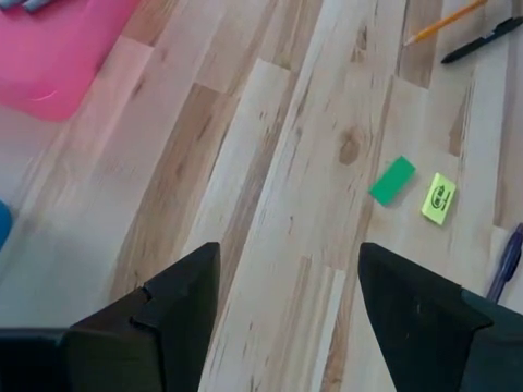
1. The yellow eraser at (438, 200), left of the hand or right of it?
Right, as far as I can tell.
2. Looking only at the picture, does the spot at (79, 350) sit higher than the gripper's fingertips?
No.
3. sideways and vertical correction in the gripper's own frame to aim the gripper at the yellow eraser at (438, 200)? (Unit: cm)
Shift 15 centimeters right and 6 centimeters down.
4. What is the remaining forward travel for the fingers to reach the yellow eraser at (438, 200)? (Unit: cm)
Looks like 21 centimeters.
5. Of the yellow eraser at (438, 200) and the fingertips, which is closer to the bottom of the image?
The fingertips are closer to the bottom edge than the yellow eraser at (438, 200).
